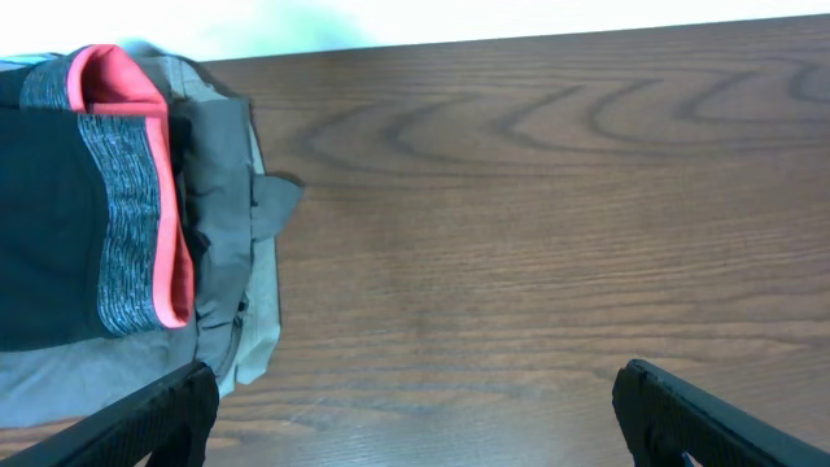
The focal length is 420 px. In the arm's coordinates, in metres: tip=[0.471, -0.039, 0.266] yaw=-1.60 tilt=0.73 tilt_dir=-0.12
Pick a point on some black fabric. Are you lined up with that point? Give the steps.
Black fabric: at (53, 195)
Going straight down, the gripper lands at: (388, 360)
Gap right in the picture ≈ -0.224 m
Gap up in the picture ≈ 0.103 m
Picture right, in the arm's axes = (cos(yaw), sin(yaw)) = (cos(-1.60), sin(-1.60)) = (-0.029, -1.000)
Picture up, in the arm's axes = (-sin(yaw), cos(yaw)) = (1.000, -0.029)
Move = gap right * picture right + gap up * picture up = -0.224 * (-0.029, -1.000) + 0.103 * (1.000, -0.029) = (0.109, 0.221) m
Goal = tip + move = (0.471, -0.039) + (0.109, 0.221) = (0.580, 0.182) m
Distance to move = sqrt(0.109^2 + 0.221^2) = 0.246 m
Lined up (within 0.02 m)? 0.246 >= 0.02, so no
